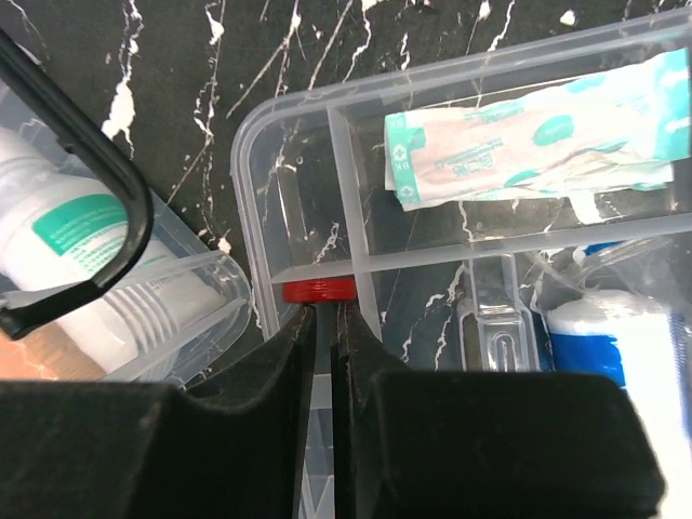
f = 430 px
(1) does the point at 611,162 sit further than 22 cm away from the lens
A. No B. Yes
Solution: A
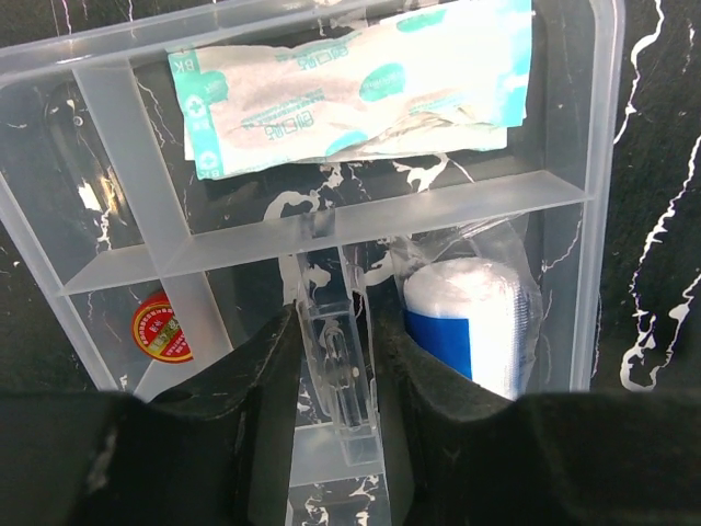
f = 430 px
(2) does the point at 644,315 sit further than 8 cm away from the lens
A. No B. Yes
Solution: B
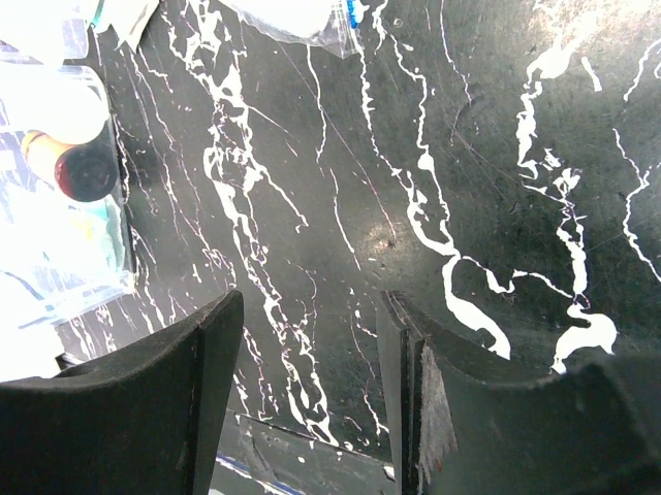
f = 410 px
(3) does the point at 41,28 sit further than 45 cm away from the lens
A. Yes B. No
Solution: B
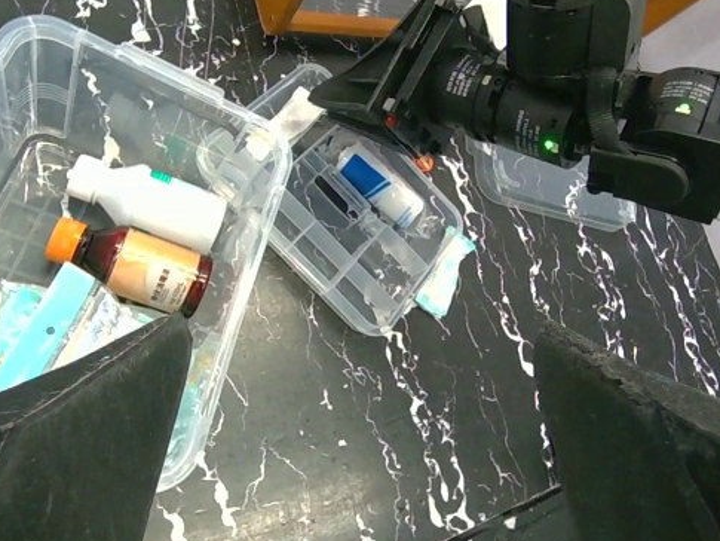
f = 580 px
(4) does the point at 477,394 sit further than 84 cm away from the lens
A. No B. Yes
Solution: A
